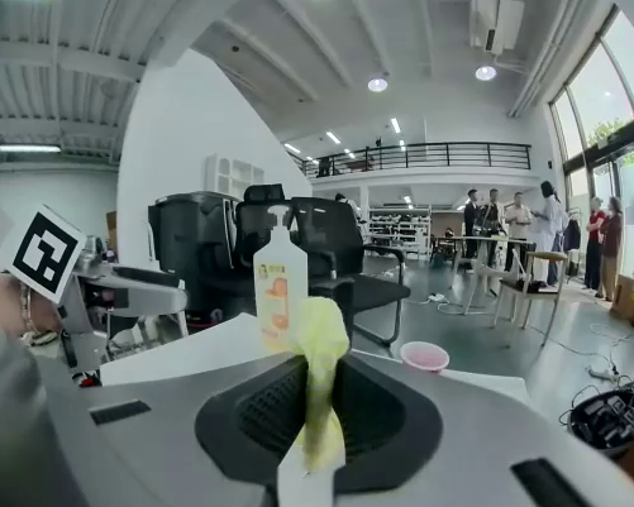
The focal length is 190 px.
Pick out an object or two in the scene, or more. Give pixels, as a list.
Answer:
- close cloth [319,349]

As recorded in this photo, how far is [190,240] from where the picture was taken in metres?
1.25

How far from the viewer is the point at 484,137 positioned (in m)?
3.94

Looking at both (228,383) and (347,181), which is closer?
(228,383)

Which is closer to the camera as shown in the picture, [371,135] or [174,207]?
[174,207]

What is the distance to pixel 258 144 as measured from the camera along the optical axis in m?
3.15

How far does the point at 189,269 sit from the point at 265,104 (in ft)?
23.42

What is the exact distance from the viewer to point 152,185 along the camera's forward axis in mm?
1747

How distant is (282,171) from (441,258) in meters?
4.17

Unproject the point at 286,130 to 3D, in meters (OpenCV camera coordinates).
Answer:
(-1.165, -4.592, 6.424)

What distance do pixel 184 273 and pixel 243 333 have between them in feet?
3.72

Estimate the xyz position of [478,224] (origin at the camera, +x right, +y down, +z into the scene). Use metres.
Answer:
(1.739, -0.322, 1.662)

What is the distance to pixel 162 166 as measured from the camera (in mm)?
1826

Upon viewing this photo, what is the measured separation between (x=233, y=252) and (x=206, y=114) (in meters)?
2.29

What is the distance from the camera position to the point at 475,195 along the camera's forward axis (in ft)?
9.88

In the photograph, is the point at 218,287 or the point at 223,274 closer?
the point at 218,287

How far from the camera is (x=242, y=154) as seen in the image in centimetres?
288.1

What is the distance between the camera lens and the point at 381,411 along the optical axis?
0.06 m
